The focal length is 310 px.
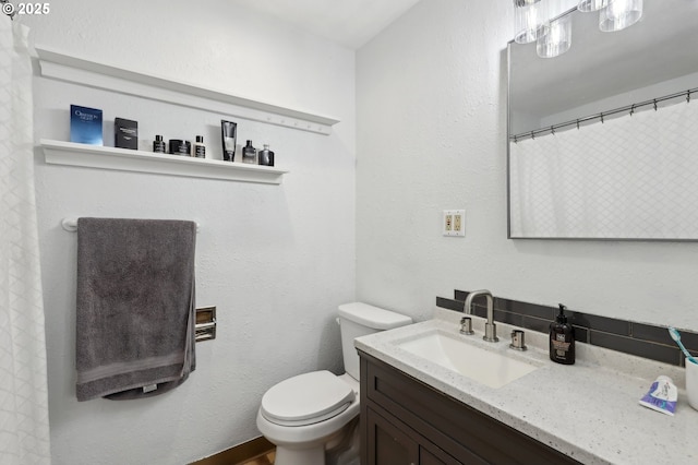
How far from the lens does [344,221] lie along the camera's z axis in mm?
2076

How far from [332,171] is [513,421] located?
1610mm

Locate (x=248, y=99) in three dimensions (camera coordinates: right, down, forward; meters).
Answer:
(-0.52, -0.68, 1.61)

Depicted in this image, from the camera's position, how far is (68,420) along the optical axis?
51.8 inches

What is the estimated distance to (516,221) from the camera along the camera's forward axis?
48.8 inches

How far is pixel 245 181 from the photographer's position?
1.72 meters

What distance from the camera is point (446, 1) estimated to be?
4.96ft

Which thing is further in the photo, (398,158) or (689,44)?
(398,158)

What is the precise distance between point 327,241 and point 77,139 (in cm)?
129

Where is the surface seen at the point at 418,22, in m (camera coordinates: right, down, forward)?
(0.37, -1.11, 1.66)

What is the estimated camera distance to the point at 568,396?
32.8 inches

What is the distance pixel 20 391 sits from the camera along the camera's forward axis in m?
1.08

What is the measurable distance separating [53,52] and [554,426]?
2.00 m

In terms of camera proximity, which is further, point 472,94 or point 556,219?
point 472,94

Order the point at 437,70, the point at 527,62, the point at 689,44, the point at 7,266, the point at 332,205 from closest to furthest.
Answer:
the point at 689,44, the point at 7,266, the point at 527,62, the point at 437,70, the point at 332,205

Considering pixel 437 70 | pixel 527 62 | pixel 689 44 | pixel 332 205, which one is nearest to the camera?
pixel 689 44

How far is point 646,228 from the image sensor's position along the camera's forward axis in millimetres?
926

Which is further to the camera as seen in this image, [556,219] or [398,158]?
[398,158]

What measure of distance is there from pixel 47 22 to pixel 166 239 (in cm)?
99

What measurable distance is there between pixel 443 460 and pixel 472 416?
7.7 inches

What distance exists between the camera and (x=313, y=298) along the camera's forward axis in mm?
1943

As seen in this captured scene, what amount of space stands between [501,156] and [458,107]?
1.10ft

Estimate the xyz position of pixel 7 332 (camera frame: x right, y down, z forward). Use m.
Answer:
(-1.06, 0.31, 0.97)
